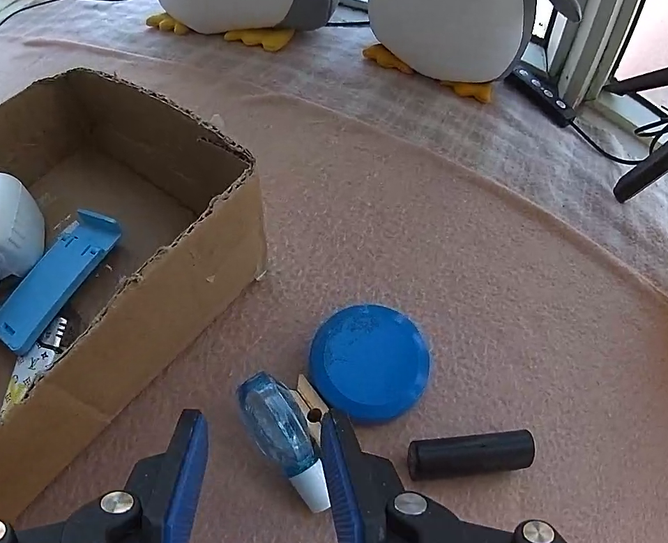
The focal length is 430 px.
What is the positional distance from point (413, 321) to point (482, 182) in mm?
107

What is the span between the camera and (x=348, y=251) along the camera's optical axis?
21.0 centimetres

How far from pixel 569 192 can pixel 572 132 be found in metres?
0.080

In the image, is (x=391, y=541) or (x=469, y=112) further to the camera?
(x=469, y=112)

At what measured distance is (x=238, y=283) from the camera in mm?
177

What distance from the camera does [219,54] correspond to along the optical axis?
0.313 metres

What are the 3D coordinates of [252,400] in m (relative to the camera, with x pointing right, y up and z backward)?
(-0.027, -0.044, -0.141)

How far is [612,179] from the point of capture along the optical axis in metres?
0.272

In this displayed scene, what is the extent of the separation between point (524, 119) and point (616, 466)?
24.5 cm

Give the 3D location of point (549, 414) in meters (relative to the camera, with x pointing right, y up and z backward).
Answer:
(0.101, -0.062, -0.173)

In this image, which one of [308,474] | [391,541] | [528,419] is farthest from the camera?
[528,419]

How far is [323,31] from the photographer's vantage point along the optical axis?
345 millimetres

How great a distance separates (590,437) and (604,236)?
133 millimetres

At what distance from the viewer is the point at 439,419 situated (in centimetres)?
16.9

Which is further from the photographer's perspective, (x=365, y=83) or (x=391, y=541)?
(x=365, y=83)

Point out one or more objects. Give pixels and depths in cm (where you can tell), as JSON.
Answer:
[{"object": "black cylinder", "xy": [470, 454], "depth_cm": 14.8}, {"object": "wooden clothespin", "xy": [307, 395], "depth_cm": 15.9}, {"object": "open cardboard box", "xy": [149, 355], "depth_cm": 14.6}, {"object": "blue flat holder", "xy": [54, 280], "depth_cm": 16.8}, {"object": "clear blue bottle", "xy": [275, 419]}, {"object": "blue round lid", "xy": [368, 359], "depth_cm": 16.8}]

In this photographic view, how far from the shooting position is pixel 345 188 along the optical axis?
0.233 metres

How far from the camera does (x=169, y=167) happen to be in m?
0.202
